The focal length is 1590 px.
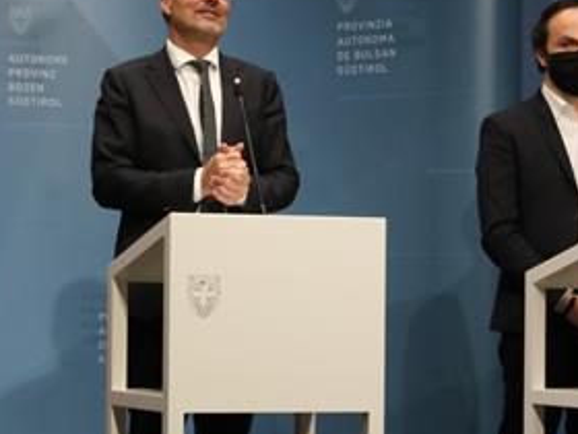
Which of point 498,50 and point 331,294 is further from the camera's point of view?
point 498,50

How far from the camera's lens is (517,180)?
4022 mm

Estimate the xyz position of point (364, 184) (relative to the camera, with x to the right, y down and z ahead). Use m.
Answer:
(0.24, -0.10, 5.19)

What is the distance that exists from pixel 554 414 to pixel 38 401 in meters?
1.90

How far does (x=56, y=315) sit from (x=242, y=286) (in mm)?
2204

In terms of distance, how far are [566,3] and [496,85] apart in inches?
41.7

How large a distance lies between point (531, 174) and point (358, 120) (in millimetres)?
1265

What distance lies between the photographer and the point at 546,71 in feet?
13.4

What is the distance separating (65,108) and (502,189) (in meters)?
1.80

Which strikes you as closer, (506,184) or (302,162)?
(506,184)

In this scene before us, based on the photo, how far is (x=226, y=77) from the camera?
3.68 metres

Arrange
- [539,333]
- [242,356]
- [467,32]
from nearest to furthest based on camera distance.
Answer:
[242,356]
[539,333]
[467,32]

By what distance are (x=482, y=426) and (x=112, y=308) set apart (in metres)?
1.91

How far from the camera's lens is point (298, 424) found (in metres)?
3.55

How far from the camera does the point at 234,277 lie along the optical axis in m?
3.13

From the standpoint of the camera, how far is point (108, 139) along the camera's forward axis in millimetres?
3635

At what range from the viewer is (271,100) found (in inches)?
148

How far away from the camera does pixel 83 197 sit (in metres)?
5.25

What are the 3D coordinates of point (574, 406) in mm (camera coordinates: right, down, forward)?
(623, 416, 3567)

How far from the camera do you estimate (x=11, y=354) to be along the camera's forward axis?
17.0 ft

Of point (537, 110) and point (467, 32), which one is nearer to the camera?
point (537, 110)

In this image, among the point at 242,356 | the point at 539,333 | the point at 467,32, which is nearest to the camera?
the point at 242,356

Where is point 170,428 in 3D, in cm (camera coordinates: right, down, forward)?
(-23, 41, 307)
